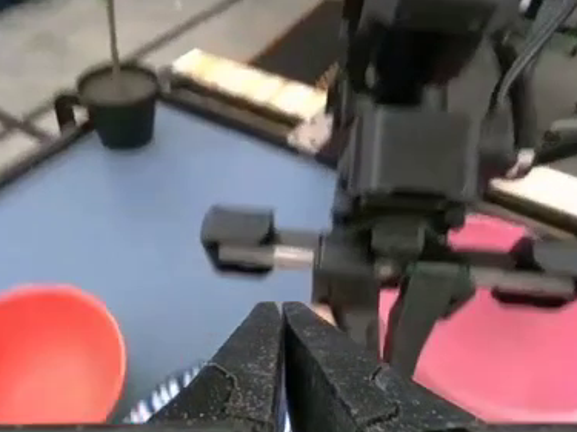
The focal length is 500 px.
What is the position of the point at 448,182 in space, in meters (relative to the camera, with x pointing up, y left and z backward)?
(0.013, -0.064, -0.210)

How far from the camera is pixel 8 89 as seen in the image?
2.307 metres

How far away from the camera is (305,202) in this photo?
739mm

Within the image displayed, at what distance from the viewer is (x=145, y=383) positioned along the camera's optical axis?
1.606 feet

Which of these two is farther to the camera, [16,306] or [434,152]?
[16,306]

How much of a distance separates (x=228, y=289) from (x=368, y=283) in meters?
0.380

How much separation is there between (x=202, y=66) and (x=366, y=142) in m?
0.815

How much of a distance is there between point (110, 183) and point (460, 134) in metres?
0.611

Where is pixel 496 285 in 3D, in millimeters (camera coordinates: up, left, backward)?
(-33, -97, -245)

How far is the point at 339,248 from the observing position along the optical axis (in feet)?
0.794

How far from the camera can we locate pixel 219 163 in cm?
79.2

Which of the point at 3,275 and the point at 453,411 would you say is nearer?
the point at 453,411

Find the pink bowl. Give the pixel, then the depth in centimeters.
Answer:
(539,340), 33.3 centimeters

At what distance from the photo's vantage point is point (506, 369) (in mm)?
330

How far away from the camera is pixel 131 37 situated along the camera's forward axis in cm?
282.9

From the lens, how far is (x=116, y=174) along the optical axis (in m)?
0.743

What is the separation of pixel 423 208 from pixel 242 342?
0.513 feet

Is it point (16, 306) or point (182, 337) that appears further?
point (182, 337)
